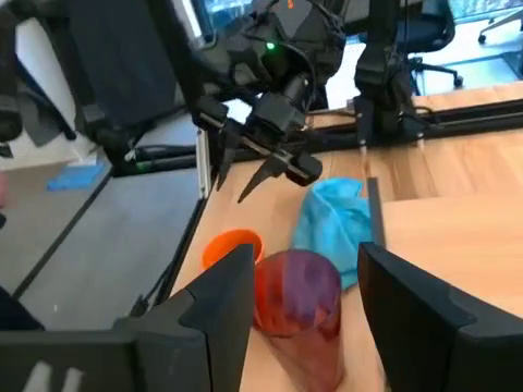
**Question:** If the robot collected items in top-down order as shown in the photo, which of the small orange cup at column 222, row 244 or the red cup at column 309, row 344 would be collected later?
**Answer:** the red cup

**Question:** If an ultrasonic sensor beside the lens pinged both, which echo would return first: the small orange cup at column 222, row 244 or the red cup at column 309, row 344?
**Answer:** the red cup

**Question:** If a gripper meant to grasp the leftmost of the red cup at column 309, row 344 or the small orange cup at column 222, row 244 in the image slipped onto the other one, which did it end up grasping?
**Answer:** the red cup

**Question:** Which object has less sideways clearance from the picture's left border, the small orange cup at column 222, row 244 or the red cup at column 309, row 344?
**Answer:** the small orange cup

